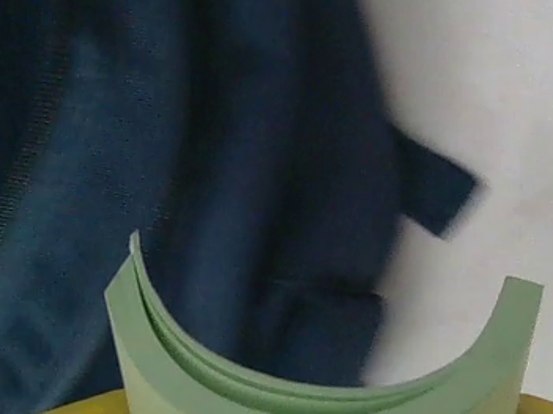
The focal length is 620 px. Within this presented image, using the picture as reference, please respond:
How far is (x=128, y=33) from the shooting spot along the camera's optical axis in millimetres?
173

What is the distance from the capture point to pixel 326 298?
19.8 centimetres

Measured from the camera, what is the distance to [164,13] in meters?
0.17

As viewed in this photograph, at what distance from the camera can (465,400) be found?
0.216ft

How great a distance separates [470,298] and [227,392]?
154 mm

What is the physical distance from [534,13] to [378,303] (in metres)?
0.10

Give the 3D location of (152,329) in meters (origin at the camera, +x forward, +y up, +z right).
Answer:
(0.076, -0.015, -0.015)

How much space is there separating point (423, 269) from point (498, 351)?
147 mm

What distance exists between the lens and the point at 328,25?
0.640 ft

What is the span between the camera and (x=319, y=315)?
0.20 m

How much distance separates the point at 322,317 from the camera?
0.645 ft

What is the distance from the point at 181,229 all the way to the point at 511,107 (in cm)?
10.8

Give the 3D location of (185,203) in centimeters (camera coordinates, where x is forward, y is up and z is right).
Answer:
(18.5, 0.1, -2.7)

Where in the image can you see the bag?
(52, 106)

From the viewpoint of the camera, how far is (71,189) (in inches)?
7.34
